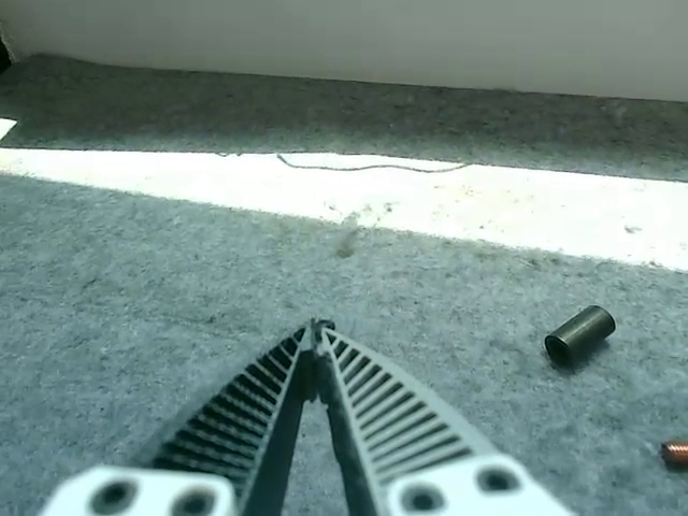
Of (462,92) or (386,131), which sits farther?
(462,92)

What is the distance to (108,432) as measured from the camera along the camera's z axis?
241 millimetres

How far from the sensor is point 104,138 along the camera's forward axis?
0.42m

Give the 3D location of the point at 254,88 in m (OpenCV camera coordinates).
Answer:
(-0.086, -0.162, 0.468)

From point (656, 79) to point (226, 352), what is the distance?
0.42 m

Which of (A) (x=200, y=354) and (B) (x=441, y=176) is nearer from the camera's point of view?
(A) (x=200, y=354)

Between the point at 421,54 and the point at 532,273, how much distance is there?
0.810 feet

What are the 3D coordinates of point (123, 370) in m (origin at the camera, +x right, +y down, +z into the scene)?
(-0.120, 0.062, 0.265)

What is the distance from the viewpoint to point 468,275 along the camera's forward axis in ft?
0.98

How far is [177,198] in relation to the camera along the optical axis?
36.3 centimetres

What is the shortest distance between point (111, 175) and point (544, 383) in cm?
34.3

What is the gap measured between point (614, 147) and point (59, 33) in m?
0.55

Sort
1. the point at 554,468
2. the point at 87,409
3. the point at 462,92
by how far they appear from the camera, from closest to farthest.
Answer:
1. the point at 554,468
2. the point at 87,409
3. the point at 462,92

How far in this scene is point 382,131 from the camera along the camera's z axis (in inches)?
16.17

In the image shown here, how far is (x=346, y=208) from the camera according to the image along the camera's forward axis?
1.136 ft

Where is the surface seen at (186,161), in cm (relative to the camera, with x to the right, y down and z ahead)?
(-12.8, -7.7, 39.4)

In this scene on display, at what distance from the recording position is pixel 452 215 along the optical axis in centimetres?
33.6

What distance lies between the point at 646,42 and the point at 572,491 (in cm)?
36.8

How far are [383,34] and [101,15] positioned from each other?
0.28 metres

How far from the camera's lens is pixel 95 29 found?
1.627ft

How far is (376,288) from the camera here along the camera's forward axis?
0.29 meters

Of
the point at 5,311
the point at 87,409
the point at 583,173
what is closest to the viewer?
the point at 87,409

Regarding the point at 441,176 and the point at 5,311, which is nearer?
the point at 5,311
